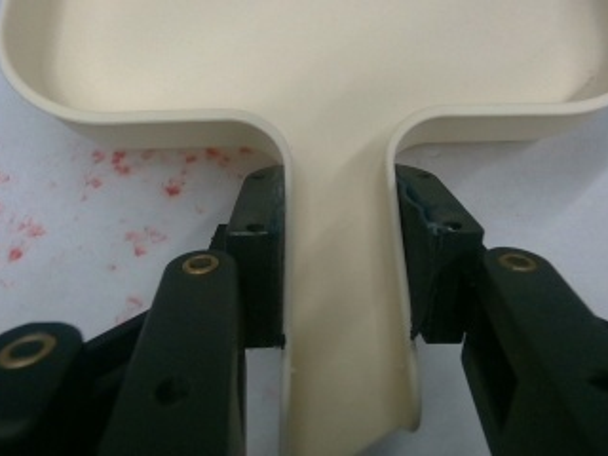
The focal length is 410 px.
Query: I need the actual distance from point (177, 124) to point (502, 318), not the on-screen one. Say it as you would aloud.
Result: Eight centimetres
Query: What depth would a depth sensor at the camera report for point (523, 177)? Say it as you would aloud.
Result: Thirteen centimetres
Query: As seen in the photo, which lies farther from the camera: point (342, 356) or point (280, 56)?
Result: Point (280, 56)
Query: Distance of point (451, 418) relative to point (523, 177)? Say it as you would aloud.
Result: Seven centimetres
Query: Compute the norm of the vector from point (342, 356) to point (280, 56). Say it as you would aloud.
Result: Nine centimetres
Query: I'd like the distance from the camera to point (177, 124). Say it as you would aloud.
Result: Nine centimetres
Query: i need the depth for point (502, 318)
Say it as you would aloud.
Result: Six centimetres
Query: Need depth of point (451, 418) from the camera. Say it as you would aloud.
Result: Eleven centimetres
